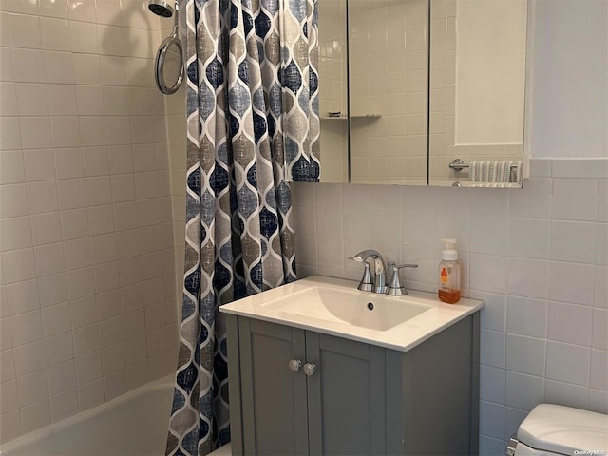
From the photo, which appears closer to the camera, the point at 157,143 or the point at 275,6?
the point at 275,6

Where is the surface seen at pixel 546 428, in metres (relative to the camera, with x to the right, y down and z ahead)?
(0.57, 0.47, 1.46)

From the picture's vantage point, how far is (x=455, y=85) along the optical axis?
5.41ft

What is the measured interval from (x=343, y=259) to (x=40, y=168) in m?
1.01

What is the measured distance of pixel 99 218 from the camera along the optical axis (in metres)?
2.18

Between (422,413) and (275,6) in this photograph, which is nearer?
(422,413)

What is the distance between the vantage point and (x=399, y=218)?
1.86m

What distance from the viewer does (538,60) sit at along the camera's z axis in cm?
155

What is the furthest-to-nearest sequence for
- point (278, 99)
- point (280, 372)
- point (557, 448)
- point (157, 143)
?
1. point (157, 143)
2. point (278, 99)
3. point (280, 372)
4. point (557, 448)

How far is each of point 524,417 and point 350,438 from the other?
1.66 feet

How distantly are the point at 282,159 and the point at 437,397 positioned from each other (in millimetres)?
882

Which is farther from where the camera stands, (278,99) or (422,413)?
(278,99)

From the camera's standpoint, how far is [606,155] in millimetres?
1484

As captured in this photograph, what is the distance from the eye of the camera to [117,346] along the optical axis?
2.28 m

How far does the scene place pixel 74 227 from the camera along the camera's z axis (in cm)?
211

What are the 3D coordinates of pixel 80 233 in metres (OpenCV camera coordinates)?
(-0.76, 0.02, 2.12)

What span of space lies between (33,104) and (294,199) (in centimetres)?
88

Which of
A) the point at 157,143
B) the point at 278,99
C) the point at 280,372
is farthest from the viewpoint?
the point at 157,143

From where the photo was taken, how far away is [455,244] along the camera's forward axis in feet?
5.73

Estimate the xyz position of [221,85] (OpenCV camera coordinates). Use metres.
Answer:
(-0.25, -0.44, 1.93)

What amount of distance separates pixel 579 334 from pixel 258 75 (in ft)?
3.83

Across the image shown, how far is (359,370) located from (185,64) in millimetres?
1072

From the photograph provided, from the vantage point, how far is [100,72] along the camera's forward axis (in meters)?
2.15
